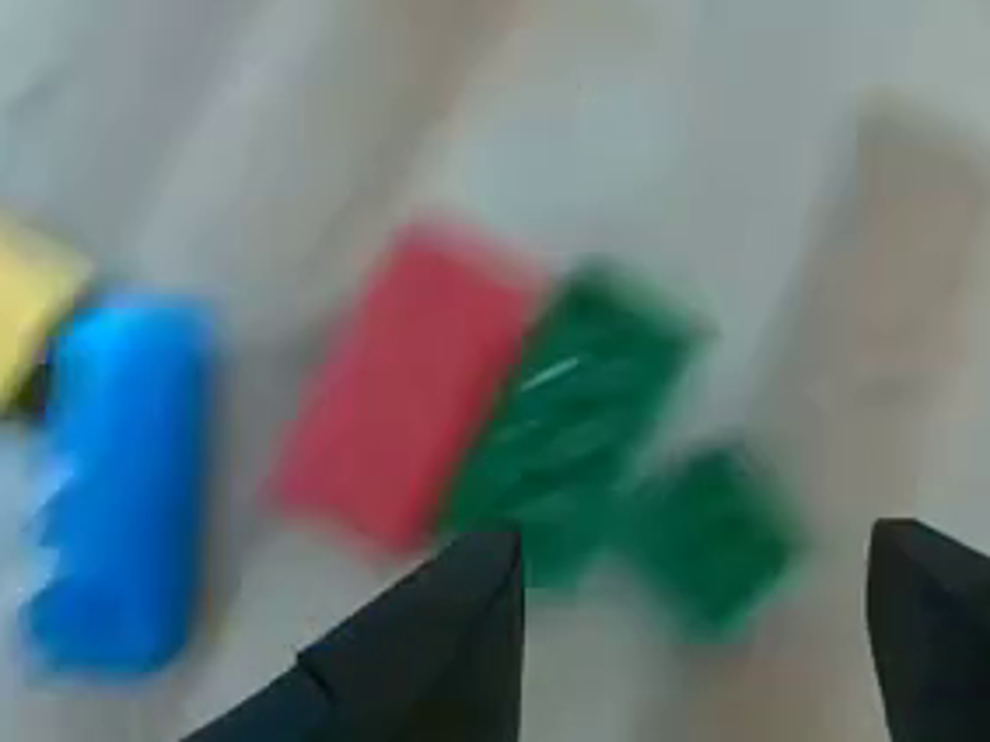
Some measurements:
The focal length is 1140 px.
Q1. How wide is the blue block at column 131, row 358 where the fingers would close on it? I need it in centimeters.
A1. around 2.3 centimeters

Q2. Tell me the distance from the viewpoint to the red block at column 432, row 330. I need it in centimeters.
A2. around 21.5 centimeters

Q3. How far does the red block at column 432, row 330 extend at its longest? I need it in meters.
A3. around 0.059 meters

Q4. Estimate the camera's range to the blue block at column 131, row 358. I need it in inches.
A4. around 7.8 inches

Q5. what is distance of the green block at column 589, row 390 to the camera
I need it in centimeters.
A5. around 23.0 centimeters

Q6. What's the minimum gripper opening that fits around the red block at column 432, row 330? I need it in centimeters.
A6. around 3.0 centimeters

